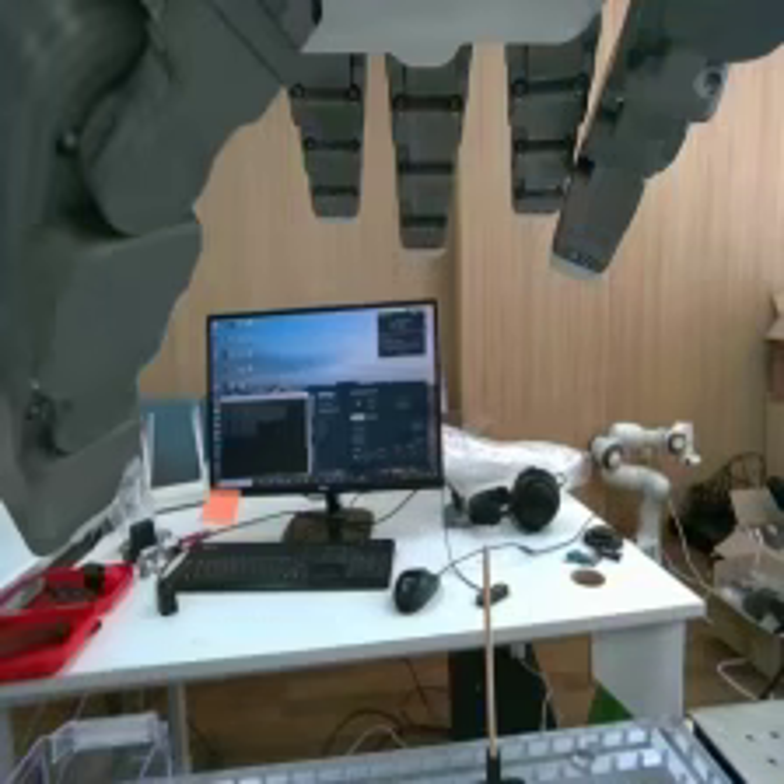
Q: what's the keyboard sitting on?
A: a white desk
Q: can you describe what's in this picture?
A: dark robotic fingers hang over a view of a white desk with a monitor, keyboard, mouse and headphones, with a small white robot arm off to the right.
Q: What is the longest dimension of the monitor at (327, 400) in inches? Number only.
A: 21.3
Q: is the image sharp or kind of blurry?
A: a bit soft and blurry
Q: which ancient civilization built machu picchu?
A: the inca built machu picchu in the 15th century.
